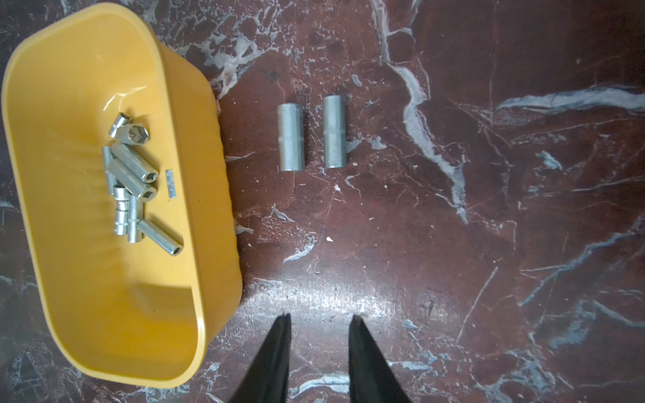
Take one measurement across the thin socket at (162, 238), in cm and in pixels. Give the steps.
Actual span ≈ 4.9 cm
Opposite edges: (140, 221), (179, 252)
Span in pixels = sqrt((179 - 140)^2 + (252 - 221)^2) = 50 px
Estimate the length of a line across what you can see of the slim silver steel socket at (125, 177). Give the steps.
Actual span ≈ 5.0 cm
Opposite edges: (109, 164), (152, 198)
Span in pixels = sqrt((152 - 109)^2 + (198 - 164)^2) = 55 px
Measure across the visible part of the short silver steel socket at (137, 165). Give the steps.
Actual span ≈ 5.2 cm
Opposite edges: (112, 143), (154, 180)
Span in pixels = sqrt((154 - 112)^2 + (180 - 143)^2) = 56 px
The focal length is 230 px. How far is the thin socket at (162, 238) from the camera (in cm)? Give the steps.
Distance = focal length * actual span / span in pixels = 230 * 4.9 / 50 = 22.5 cm
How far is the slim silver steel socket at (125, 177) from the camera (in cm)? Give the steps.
Distance = focal length * actual span / span in pixels = 230 * 5.0 / 55 = 20.9 cm
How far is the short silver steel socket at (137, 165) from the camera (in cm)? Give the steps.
Distance = focal length * actual span / span in pixels = 230 * 5.2 / 56 = 21.4 cm
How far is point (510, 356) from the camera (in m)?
0.162
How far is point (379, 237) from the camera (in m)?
0.178
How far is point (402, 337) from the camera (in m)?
0.181
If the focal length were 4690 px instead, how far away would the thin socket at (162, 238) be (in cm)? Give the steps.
Distance = focal length * actual span / span in pixels = 4690 * 4.9 / 50 = 459.6 cm
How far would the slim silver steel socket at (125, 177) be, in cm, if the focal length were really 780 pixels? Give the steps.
Distance = focal length * actual span / span in pixels = 780 * 5.0 / 55 = 70.9 cm
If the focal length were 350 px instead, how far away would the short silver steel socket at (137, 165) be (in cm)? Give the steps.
Distance = focal length * actual span / span in pixels = 350 * 5.2 / 56 = 32.5 cm
